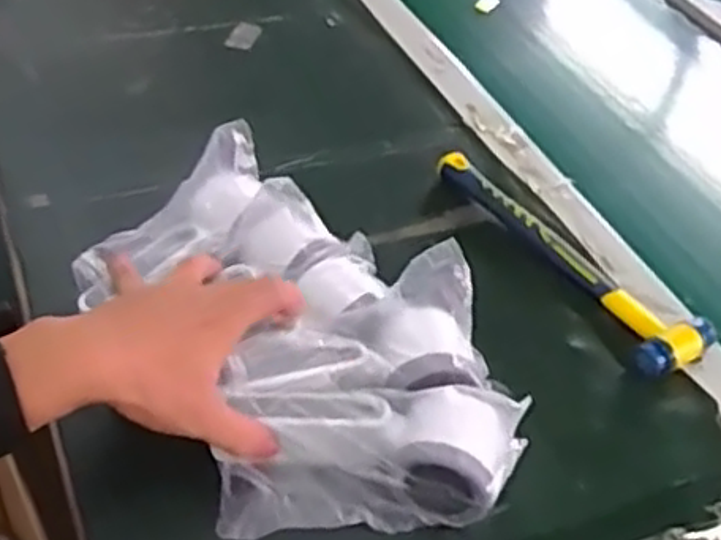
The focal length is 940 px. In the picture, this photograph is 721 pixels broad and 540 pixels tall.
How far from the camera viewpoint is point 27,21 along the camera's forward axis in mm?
877

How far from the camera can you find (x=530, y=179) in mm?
792

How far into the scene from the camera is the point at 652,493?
0.578 m

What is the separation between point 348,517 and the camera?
524mm

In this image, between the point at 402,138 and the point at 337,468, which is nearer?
the point at 337,468

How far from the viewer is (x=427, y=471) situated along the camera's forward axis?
52.0 centimetres

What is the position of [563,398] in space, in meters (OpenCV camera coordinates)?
(0.129, 0.083, 0.622)

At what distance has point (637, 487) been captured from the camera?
580 millimetres

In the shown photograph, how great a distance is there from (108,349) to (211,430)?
7.5cm

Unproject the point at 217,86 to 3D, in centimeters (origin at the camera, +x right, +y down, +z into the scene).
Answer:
(-12.8, -16.5, 83.4)

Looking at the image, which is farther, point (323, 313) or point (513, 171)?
point (513, 171)

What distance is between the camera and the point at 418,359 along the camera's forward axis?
1.838ft

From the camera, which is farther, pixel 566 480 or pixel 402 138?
pixel 402 138

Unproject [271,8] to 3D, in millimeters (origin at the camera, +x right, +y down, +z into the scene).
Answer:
(-92, -268, 963)

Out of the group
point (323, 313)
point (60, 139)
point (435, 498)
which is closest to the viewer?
point (435, 498)

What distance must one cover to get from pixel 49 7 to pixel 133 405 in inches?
22.40

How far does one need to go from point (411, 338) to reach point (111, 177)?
31.1cm

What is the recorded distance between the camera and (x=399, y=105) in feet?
2.809

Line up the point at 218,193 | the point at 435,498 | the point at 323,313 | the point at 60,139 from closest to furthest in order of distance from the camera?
the point at 435,498, the point at 323,313, the point at 218,193, the point at 60,139

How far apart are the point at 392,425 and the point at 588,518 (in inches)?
5.01

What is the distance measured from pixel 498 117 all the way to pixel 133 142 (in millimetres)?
321

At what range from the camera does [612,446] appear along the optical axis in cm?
60.1

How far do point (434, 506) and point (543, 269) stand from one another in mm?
235
